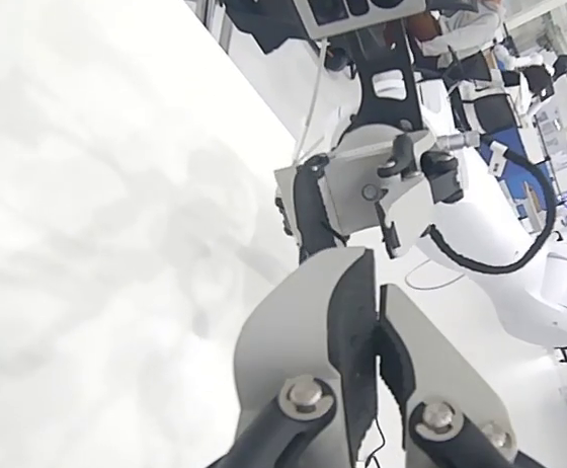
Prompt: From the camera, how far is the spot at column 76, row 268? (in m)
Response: 0.318m

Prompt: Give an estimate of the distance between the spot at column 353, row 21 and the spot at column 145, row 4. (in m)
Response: 0.295m

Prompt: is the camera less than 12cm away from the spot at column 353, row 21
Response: nope

